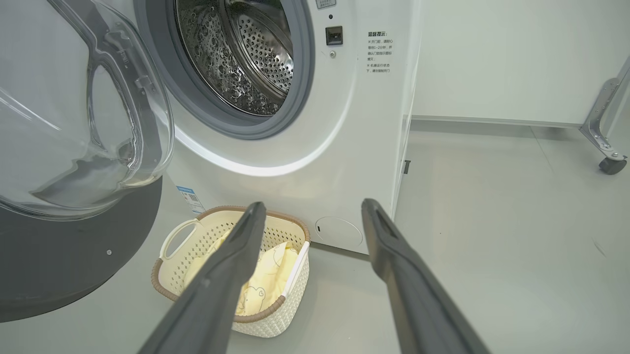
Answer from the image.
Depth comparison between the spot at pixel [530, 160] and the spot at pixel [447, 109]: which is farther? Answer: That's the spot at pixel [447, 109].
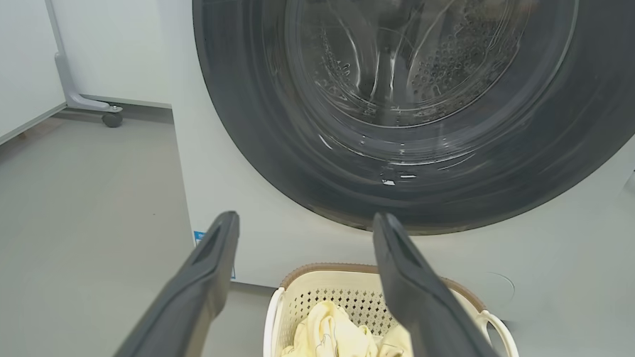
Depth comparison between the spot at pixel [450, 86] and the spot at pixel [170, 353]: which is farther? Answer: That's the spot at pixel [450, 86].
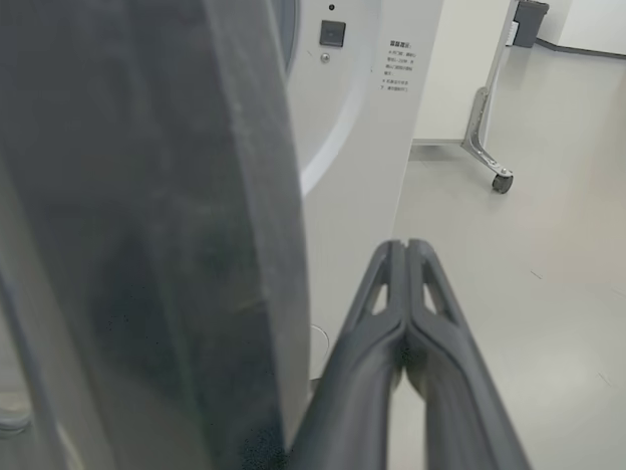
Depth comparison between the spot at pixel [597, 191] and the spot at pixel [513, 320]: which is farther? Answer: That's the spot at pixel [597, 191].
